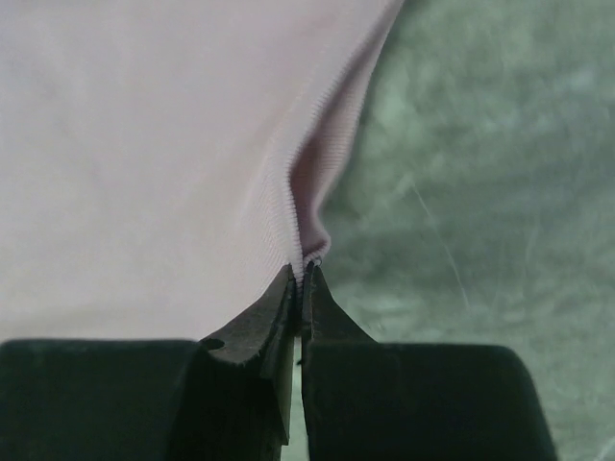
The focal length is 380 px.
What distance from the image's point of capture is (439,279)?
0.171m

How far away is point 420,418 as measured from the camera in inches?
1.18

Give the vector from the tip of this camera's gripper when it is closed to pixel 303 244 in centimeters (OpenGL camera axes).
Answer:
(0.0, 1.2, -1.2)

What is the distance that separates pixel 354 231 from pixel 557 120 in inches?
3.64

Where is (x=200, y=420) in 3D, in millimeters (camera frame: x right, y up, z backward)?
(-11, -19, -37)

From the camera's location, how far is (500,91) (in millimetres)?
146

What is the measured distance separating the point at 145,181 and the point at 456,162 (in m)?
0.135

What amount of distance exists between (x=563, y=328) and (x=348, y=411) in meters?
0.184

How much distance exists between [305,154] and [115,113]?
8.4 centimetres

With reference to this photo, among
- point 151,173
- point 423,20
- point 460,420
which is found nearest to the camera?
point 460,420

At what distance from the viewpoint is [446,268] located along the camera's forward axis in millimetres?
169

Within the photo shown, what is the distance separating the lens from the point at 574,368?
0.178 metres

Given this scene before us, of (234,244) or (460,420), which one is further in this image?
(234,244)

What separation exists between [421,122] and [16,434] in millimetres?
151

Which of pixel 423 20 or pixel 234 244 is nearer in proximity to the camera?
pixel 423 20

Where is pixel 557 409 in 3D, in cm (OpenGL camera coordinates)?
(12.0, -9.0, -18.5)

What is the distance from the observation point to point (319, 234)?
16.4 cm

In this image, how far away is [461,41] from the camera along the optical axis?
5.62 inches

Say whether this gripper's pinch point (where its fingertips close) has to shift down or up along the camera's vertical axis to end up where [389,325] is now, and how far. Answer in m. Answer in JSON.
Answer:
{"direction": "down", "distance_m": 0.027}

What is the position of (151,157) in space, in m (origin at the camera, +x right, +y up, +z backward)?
(-0.072, 0.031, -0.165)

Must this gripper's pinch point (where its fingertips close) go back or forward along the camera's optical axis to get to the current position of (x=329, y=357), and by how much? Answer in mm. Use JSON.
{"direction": "back", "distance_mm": 116}

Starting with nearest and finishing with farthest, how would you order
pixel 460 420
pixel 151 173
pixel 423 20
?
1. pixel 460 420
2. pixel 423 20
3. pixel 151 173

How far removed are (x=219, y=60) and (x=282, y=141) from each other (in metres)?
0.041

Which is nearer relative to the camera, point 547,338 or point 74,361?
point 74,361

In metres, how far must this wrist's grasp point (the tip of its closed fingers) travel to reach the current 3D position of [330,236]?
0.027

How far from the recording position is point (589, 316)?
170 mm

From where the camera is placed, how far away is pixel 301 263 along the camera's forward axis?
14.6 cm
